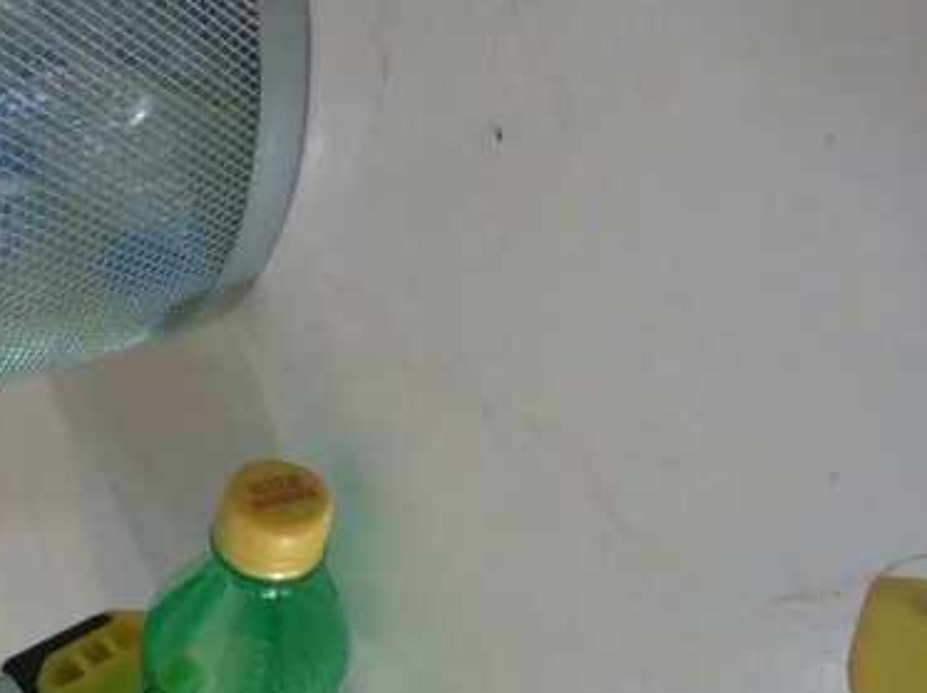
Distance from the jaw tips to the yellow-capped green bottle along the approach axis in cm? Approximately 12.1cm
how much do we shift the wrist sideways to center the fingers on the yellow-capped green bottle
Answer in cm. Left 3.3cm
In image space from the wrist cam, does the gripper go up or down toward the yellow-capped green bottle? Down
